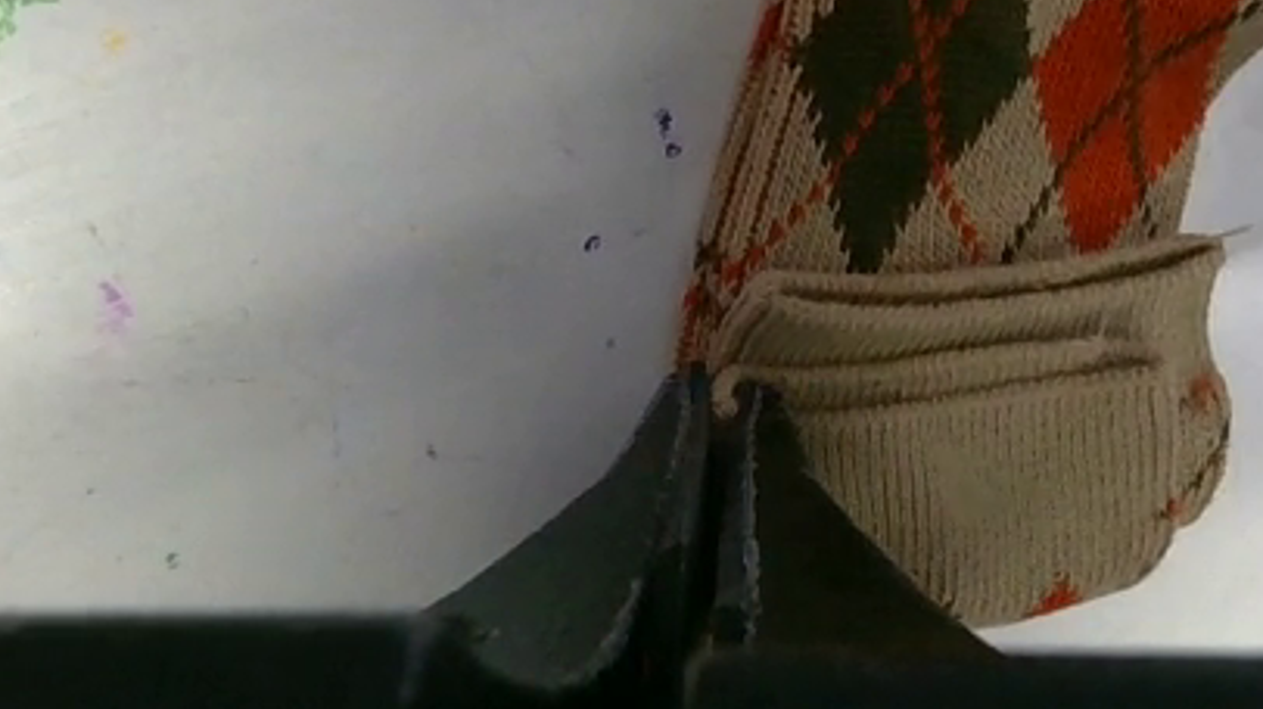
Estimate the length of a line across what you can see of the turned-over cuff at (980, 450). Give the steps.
Real size ~ 4.7 cm
Edges: (965, 272), (996, 622)
Size in pixels = sqrt((996 - 965)**2 + (622 - 272)**2) = 351 px
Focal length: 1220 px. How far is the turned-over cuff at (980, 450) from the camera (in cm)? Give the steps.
Depth = focal length * real size / size in pixels = 1220 * 4.7 / 351 = 16.3 cm
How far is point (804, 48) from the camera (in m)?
0.145
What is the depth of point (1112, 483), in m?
0.162
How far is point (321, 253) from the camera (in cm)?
13.2
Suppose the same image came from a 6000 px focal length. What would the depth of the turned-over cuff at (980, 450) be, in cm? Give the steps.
Depth = focal length * real size / size in pixels = 6000 * 4.7 / 351 = 80.3 cm
